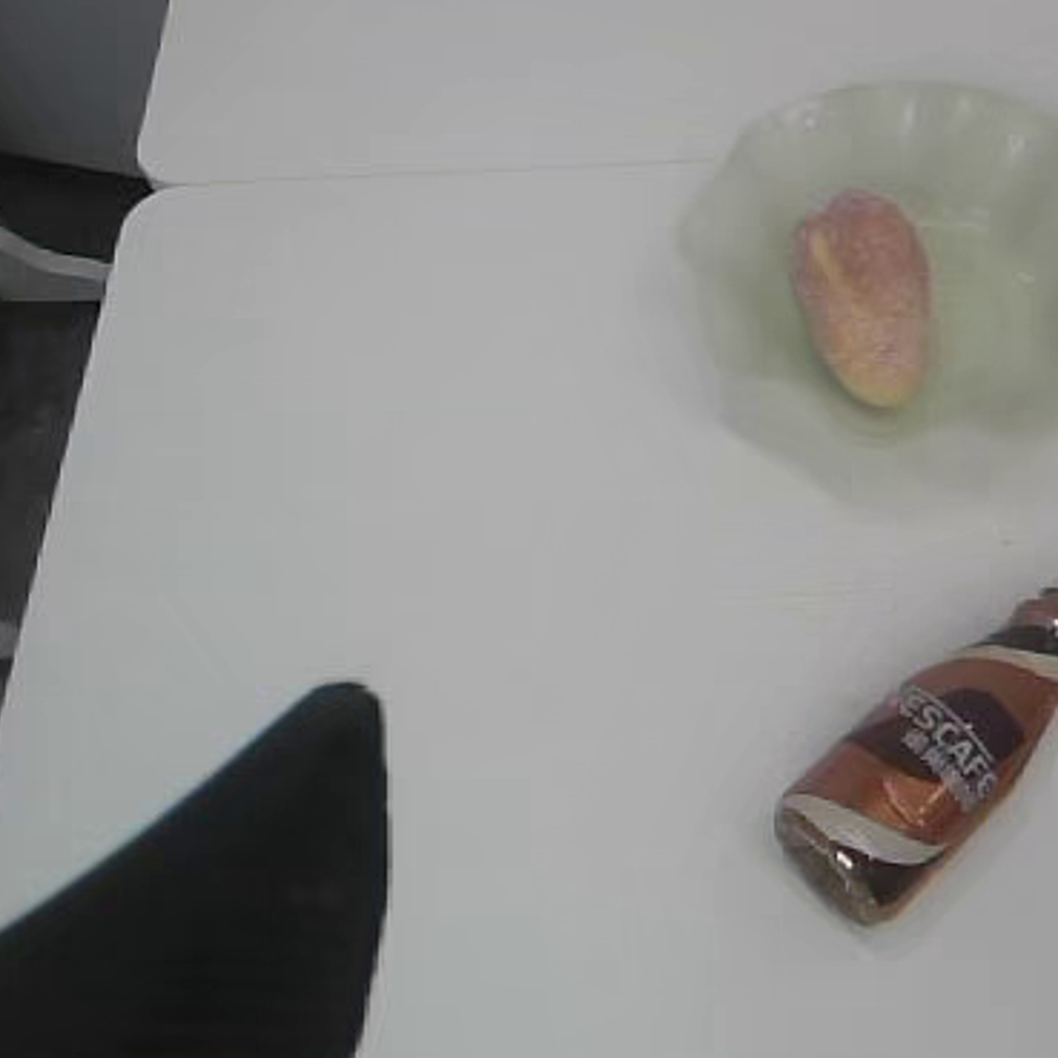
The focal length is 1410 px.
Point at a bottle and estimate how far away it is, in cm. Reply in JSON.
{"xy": [875, 815], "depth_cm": 49.7}
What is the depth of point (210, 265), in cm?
71.6
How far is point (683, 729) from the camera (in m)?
0.576
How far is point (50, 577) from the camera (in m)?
0.621
